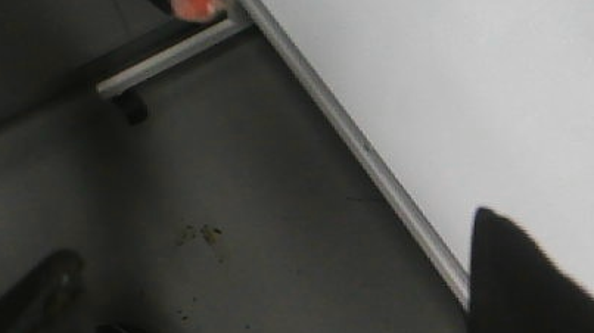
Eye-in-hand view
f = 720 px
In this image, the depth of the edge strip seen at x=357, y=139 is roughly 52.2 cm.
With respect to the fingers, the edge strip seen at x=357, y=139 is located on the right.
